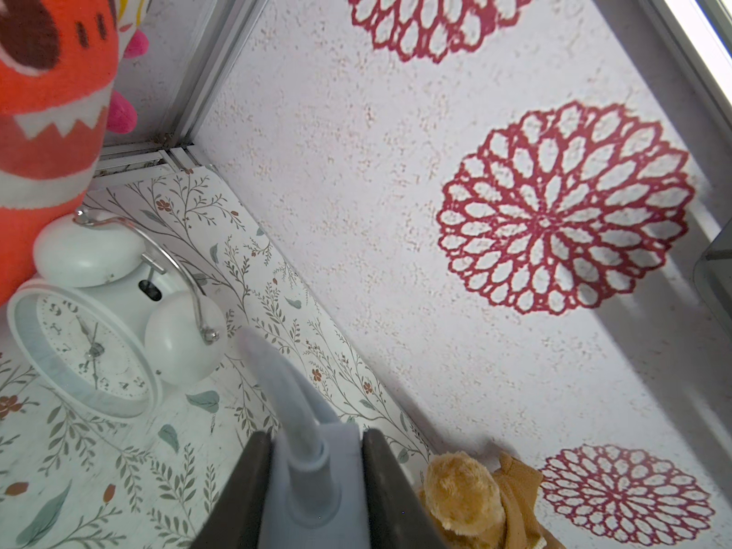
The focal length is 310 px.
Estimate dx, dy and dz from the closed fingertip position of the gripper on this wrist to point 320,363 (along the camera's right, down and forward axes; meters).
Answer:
(-0.046, 0.054, 0.283)

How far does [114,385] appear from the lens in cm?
18.4

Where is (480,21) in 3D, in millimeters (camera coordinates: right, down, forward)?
(105, -223, 305)

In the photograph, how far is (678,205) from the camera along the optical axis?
1.040ft

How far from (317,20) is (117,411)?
415 millimetres

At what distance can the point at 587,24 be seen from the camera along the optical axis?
28.6 cm

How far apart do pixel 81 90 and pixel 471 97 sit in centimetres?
32.8

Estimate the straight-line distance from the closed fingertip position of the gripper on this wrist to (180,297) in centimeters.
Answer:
11.5

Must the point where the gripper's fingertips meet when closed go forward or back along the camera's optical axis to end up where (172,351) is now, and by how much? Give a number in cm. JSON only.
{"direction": "forward", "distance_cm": 5.5}

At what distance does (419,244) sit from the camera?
0.407 m

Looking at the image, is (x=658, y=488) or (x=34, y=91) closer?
(x=34, y=91)

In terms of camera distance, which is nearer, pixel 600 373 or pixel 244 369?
pixel 244 369

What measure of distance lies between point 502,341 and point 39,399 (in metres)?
0.463

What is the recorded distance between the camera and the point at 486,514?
0.284 metres

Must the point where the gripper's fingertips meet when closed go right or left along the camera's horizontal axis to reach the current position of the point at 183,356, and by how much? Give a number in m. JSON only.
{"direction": "left", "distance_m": 0.084}

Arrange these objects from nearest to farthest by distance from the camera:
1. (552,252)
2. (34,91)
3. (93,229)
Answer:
1. (34,91)
2. (93,229)
3. (552,252)

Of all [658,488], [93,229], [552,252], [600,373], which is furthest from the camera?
[658,488]

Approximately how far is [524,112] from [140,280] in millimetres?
355

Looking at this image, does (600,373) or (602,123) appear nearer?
(602,123)

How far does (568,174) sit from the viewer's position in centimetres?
33.0

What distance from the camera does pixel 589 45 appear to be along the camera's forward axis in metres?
0.290

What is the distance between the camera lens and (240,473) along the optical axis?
72 mm

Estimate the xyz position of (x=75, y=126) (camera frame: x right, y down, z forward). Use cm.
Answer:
(-12.9, -6.2, 11.9)

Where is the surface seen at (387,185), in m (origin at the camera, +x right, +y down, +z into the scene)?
(0.023, -0.105, 0.393)

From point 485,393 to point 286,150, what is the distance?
1.401 ft

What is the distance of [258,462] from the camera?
0.075 metres

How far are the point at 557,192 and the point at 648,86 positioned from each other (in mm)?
94
